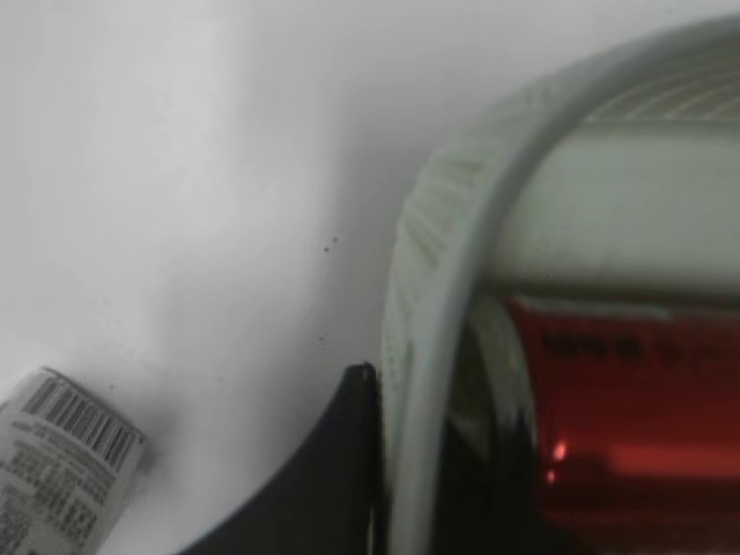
Pixel (386, 219) has a depth from the camera of 17 centimetres.
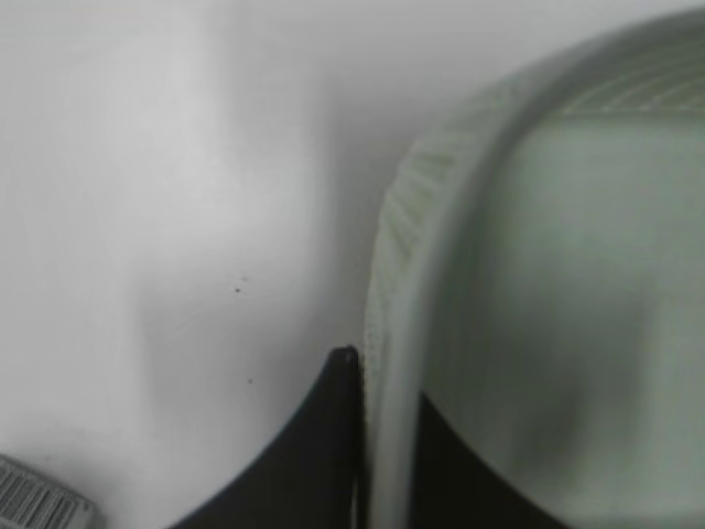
The wall seen at (388, 380) has a depth from the camera of 10 centimetres.
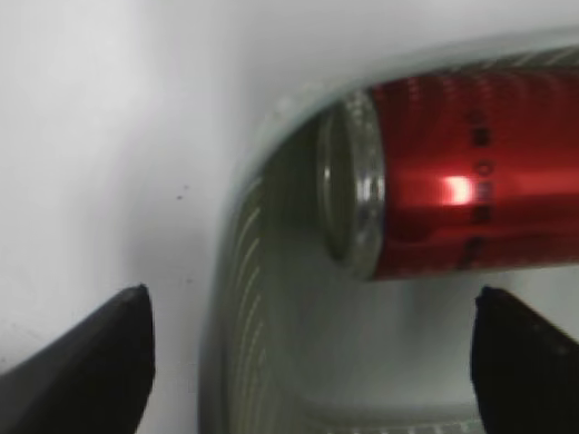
The basket wall seen at (236, 303) has a depth from the camera of 20 centimetres.
